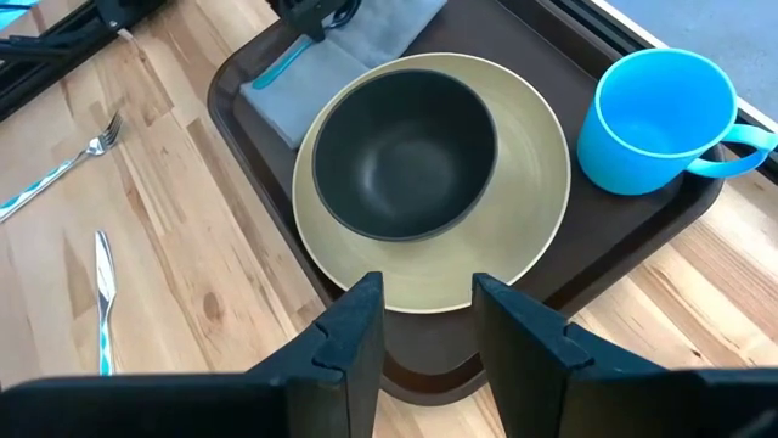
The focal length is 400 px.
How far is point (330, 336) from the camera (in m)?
0.070
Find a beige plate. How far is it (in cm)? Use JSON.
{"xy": [495, 243], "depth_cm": 34.9}
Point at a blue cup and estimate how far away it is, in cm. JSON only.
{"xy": [663, 110], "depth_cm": 31.7}
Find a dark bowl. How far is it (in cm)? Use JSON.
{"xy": [406, 140], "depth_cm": 37.1}
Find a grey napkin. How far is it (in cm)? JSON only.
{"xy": [360, 46], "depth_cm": 44.6}
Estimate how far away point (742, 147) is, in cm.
32.9
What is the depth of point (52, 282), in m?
0.459
